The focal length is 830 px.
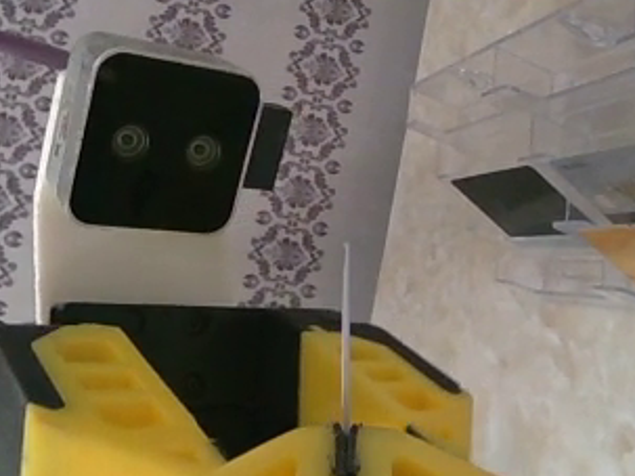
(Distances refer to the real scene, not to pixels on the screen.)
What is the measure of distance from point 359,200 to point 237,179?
0.592m

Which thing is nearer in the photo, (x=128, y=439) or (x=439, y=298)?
(x=128, y=439)

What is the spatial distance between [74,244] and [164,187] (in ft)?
0.081

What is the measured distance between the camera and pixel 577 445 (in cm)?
41.2

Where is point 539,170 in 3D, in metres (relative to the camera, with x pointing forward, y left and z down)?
(0.356, -0.097, -0.029)

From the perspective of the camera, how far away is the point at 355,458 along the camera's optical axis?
84 millimetres

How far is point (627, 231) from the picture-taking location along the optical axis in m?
0.320

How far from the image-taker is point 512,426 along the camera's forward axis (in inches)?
18.65

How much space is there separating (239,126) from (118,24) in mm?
575

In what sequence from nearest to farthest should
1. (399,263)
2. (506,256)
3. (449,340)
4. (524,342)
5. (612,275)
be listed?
(612,275) < (524,342) < (506,256) < (449,340) < (399,263)

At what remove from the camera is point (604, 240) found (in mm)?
343

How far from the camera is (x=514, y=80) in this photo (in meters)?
0.528

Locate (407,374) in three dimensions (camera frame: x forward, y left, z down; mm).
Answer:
(177, -19, 28)

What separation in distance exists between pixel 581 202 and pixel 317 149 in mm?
453

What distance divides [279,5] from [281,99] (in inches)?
3.53

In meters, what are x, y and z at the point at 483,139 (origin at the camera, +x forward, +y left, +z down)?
(0.556, -0.113, -0.068)

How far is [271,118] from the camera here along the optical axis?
20.5 cm

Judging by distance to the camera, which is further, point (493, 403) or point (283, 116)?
point (493, 403)

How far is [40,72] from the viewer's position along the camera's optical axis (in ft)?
2.346

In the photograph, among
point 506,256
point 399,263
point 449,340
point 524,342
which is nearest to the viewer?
point 524,342

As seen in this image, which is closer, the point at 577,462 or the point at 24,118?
the point at 577,462

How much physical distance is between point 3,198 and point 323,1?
341 mm

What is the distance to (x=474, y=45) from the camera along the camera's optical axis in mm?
617
